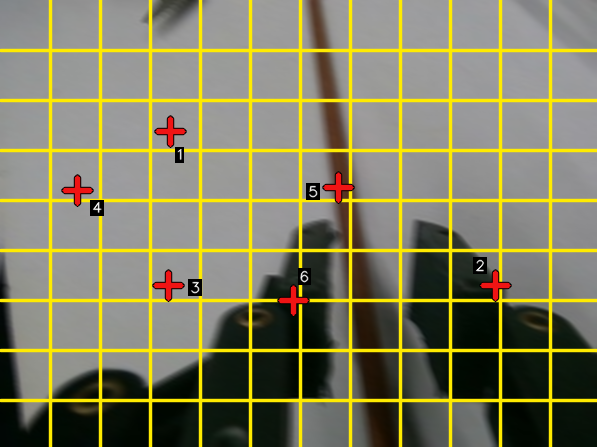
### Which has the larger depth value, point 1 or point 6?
Point 1

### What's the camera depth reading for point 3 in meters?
0.136 metres

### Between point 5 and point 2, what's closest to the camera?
Point 2

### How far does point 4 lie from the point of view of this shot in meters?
0.162 metres

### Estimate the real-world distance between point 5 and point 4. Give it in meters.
0.100 metres

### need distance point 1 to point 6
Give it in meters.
0.120 metres

